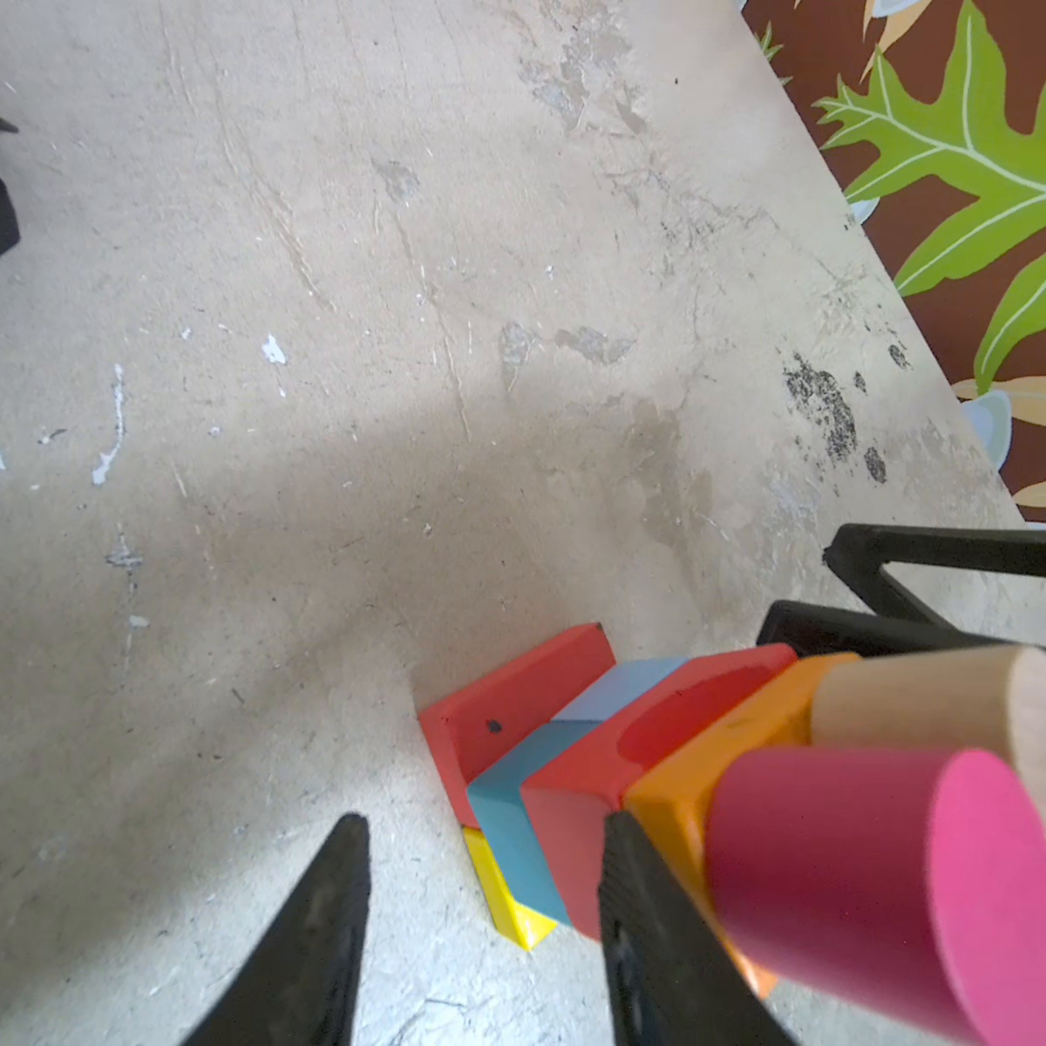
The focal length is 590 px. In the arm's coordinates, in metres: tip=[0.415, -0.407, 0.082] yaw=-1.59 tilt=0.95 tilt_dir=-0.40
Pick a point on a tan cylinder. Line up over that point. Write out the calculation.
Tan cylinder: at (998, 699)
Spot straight below the gripper: (361, 827)
Error right in the picture ≈ 0.054 m
Error up in the picture ≈ 0.020 m
Picture right, in the arm's axes = (cos(yaw), sin(yaw)) = (cos(-1.59), sin(-1.59)) = (-0.019, -1.000)
Picture up, in the arm's axes = (-sin(yaw), cos(yaw)) = (1.000, -0.019)
Move = error right * picture right + error up * picture up = 0.054 * (-0.019, -1.000) + 0.020 * (1.000, -0.019) = (0.019, -0.054) m
Target = tip + move = (0.415, -0.407) + (0.019, -0.054) = (0.434, -0.461) m
Distance to move = sqrt(0.019^2 + (-0.054)^2) = 0.057 m
Lined up already (within 0.02 m)? 0.057 >= 0.02, so no
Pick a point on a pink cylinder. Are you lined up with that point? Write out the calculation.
Pink cylinder: at (882, 869)
Spot straight below the gripper: (361, 827)
Error right in the picture ≈ 0.026 m
Error up in the picture ≈ 0.001 m
Picture right, in the arm's axes = (cos(yaw), sin(yaw)) = (cos(-1.59), sin(-1.59)) = (-0.019, -1.000)
Picture up, in the arm's axes = (-sin(yaw), cos(yaw)) = (1.000, -0.019)
Move = error right * picture right + error up * picture up = 0.026 * (-0.019, -1.000) + 0.001 * (1.000, -0.019) = (0.001, -0.026) m
Target = tip + move = (0.415, -0.407) + (0.001, -0.026) = (0.416, -0.433) m
Distance to move = sqrt(0.001^2 + (-0.026)^2) = 0.026 m
Lined up (within 0.02 m)? 0.026 >= 0.02, so no
